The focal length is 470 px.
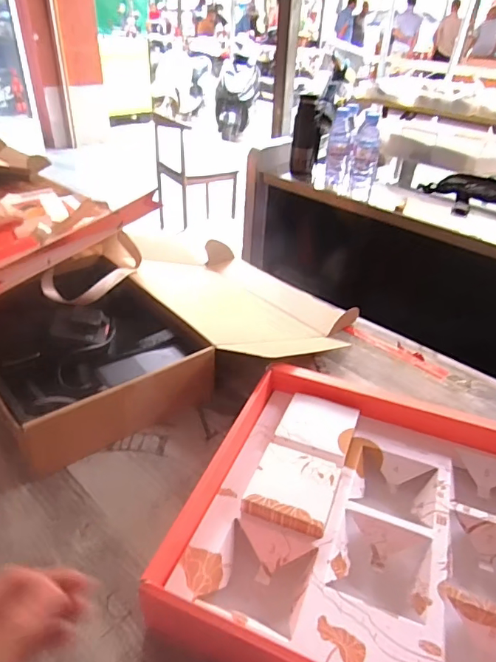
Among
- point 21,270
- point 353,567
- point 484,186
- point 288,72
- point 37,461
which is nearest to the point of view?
point 353,567

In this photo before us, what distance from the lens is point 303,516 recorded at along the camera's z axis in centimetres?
45.8

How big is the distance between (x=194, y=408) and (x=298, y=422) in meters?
0.156

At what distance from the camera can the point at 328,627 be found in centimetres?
38.8

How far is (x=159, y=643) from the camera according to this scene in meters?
0.413

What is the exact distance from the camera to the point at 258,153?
4.481 feet

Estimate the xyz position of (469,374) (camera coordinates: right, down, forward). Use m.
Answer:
(0.355, 0.070, 0.749)

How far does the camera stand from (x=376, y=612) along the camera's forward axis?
0.397 m

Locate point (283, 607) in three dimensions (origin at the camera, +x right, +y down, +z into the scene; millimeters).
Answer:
(33, 253, 428)

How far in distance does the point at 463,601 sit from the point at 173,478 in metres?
0.323

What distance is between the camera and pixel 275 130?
8.548 ft

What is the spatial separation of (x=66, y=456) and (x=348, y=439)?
13.12 inches

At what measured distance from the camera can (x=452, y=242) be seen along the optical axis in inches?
41.56

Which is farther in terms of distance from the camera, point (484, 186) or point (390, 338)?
point (484, 186)

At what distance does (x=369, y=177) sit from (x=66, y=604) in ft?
3.875

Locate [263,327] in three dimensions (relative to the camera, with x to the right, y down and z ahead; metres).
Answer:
(0.028, -0.006, 0.829)

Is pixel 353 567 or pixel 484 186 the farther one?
pixel 484 186

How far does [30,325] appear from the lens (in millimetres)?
691

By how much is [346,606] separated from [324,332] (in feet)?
1.622

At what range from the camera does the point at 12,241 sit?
109.7cm

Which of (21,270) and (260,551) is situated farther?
(21,270)

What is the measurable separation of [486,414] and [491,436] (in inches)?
5.44

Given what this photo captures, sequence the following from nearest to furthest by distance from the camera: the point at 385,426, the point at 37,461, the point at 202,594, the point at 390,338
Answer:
the point at 202,594
the point at 37,461
the point at 385,426
the point at 390,338
